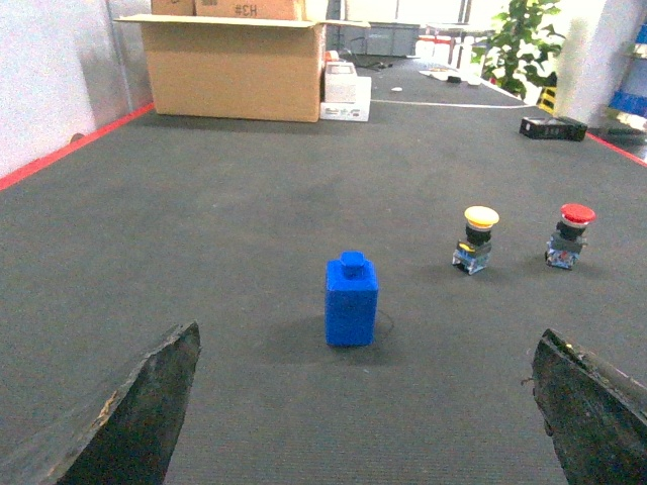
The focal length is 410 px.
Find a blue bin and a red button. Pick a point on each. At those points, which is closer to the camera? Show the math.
Blue bin: at (351, 278), depth ≈ 37.6 cm
Red button: at (576, 212), depth ≈ 50.6 cm
Compare the depths: 37.6 < 50.6
Answer: blue bin
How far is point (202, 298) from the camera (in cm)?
46.3
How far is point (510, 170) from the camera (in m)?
0.882
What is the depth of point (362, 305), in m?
0.378
